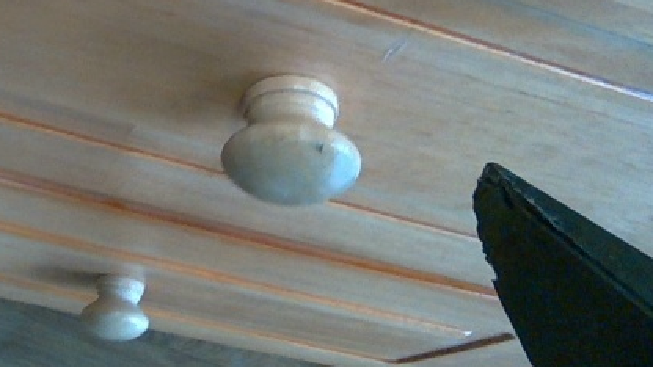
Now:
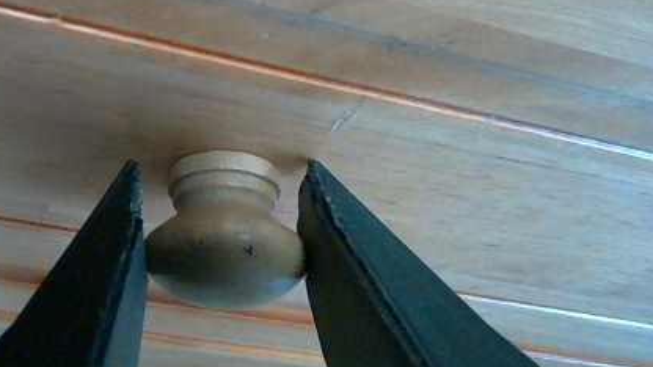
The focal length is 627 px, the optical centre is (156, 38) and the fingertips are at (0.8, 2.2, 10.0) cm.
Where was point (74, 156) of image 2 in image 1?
[167, 76]
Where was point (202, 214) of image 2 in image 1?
[279, 121]
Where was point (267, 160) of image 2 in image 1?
[327, 85]
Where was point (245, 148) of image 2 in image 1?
[310, 73]
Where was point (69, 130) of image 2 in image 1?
[168, 51]
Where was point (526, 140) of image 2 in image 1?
[544, 76]
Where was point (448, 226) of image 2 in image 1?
[474, 161]
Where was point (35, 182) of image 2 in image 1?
[128, 102]
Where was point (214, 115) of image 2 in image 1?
[288, 41]
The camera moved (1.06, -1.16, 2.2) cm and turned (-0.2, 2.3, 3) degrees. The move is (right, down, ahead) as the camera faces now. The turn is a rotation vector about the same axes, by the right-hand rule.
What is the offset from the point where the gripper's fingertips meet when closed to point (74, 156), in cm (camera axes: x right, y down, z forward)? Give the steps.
Same point in image 1: (167, 76)
Lens distortion: small
Corrected for the turn = (167, 76) rotated by (0.2, -2.3, -3) degrees = (144, 74)
Parallax in y = 74 - 156 = -82 px
Pixels from centre = 74 - 38 = 36 px
Depth = (focal length * move down - pixels from centre * move ahead) / parallax = (627 * (-1.16) - 36 * 2.2) / (-82) = (-727.32 - 79.2) / (-82) = -806.52 / (-82) = 9.8 cm
Right of the camera = (x - centre x) * depth / focal length = (74 - 156) * 9.8 / 627 = -1.3 cm
Down from the camera = (y - centre y) * depth / focal length = (156 - 38) * 9.8 / 627 = 1.8 cm
From the fingertips = (right, down, depth) - fingertips = (-1.3, 1.8, 9.8) - (0.8, 2.2, 10.0) = (-2.1, -0.4, -0.2) cm
If I closed now, would that point be between the fingertips? maybe
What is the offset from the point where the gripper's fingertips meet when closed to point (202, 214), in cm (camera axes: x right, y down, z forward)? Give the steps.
Same point in image 1: (279, 121)
Lens distortion: small
Corrected for the turn = (279, 121) rotated by (0.2, -2.3, -3) degrees = (257, 112)
Parallax in y = 112 - 214 = -102 px
Pixels from centre = 112 - 38 = 74 px
Depth = (focal length * move down - pixels from centre * move ahead) / parallax = (627 * (-1.16) - 74 * 2.2) / (-102) = (-727.32 - 162.8) / (-102) = -890.12 / (-102) = 8.7 cm
Right of the camera = (x - centre x) * depth / focal length = (202 - 156) * 8.7 / 627 = 0.6 cm
Down from the camera = (y - centre y) * depth / focal length = (214 - 38) * 8.7 / 627 = 2.4 cm
From the fingertips = (right, down, depth) - fingertips = (0.6, 2.4, 8.7) - (0.8, 2.2, 10.0) = (-0.2, 0.2, -1.3) cm
If I closed now, would that point be between the fingertips? yes
